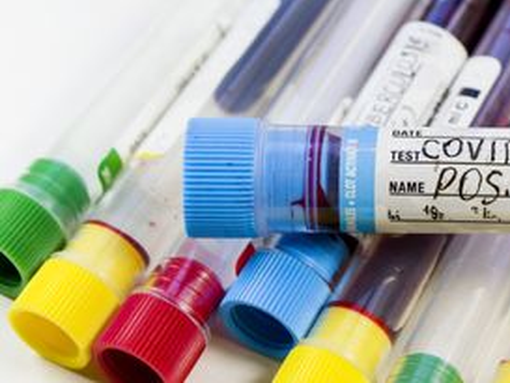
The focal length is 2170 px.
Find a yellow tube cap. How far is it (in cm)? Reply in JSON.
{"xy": [75, 296], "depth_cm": 26.8}
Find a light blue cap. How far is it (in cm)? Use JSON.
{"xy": [283, 292], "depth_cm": 27.0}
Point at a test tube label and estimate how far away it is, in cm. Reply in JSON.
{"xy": [466, 180], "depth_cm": 26.6}
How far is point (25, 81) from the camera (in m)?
0.301
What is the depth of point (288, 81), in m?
0.307
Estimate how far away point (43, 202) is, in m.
0.279
